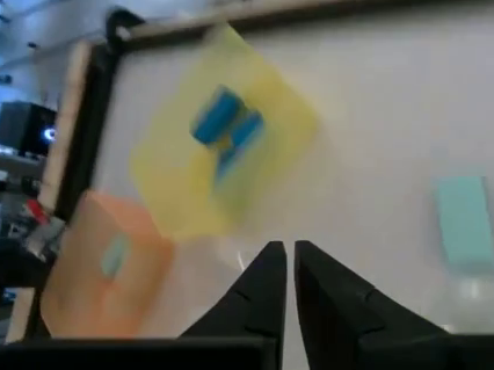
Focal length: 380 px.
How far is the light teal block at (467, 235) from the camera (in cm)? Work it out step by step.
Real span ≈ 6.7 cm
Endpoints: (458, 177), (473, 273)
Apparent span = sqrt((473 - 458)^2 + (273 - 177)^2) = 97 px
Depth = focal length * real span / apparent span = 380 * 6.7 / 97 = 26.2 cm
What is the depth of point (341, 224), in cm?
32.5
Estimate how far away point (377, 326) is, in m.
0.062
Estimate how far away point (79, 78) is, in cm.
65.5
